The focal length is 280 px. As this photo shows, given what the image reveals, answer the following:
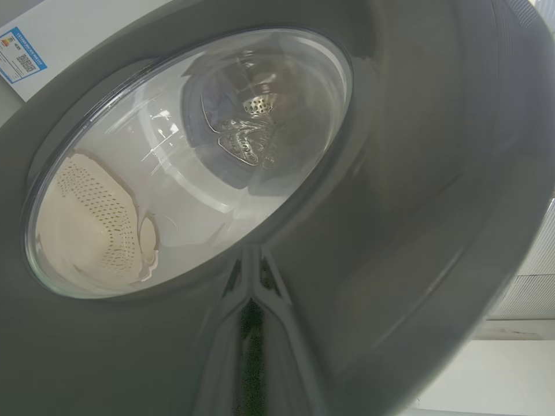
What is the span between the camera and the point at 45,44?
15.05 inches

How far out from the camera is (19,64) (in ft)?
1.320

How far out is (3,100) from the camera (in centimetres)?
44.8

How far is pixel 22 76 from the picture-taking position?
0.417 m

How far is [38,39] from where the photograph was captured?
377 mm

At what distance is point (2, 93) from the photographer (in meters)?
0.437
